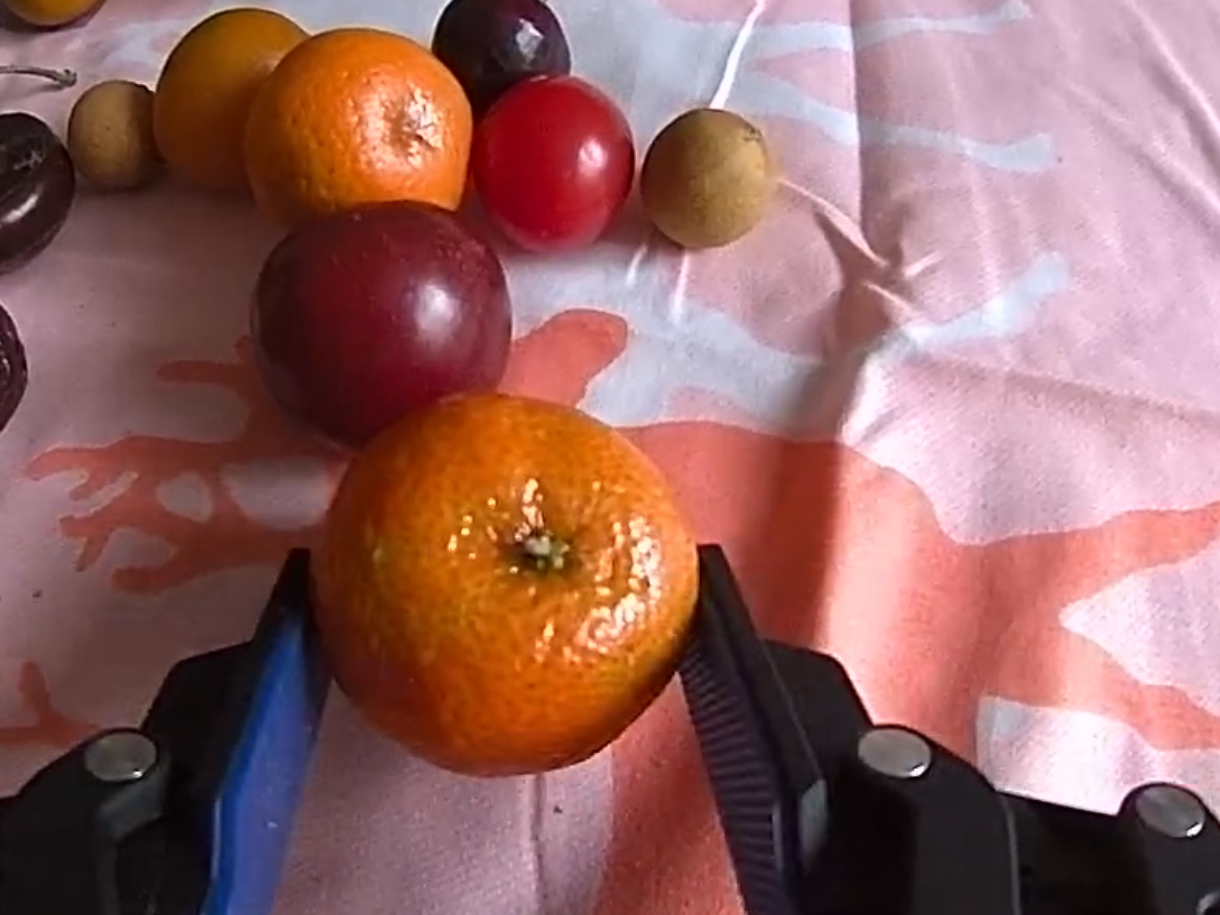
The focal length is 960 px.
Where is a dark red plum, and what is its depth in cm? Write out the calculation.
Location: (382, 320)
Edges: (259, 364), (499, 260)
Size in pixels = √((499 - 259)² + (364 - 260)²) = 262 px
Actual size ≈ 3.9 cm
Depth = focal length × actual size / size in pixels = 960 × 3.9 / 262 = 14.3 cm
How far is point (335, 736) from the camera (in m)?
0.128
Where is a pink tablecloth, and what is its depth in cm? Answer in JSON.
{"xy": [1150, 250], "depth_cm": 15.8}
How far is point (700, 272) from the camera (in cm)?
17.0
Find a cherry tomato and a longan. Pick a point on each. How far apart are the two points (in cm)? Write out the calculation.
Cherry tomato: at (553, 164), depth ≈ 16.0 cm
Longan: at (709, 180), depth ≈ 15.9 cm
Gap across the image ≈ 2.6 cm
Depth gap = 16.0 - 15.9 = 0.1 cm
Distance = √(gap across the image² + depth gap²) = √(2.6² + 0.1²) = 2.6 cm
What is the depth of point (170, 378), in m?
0.169
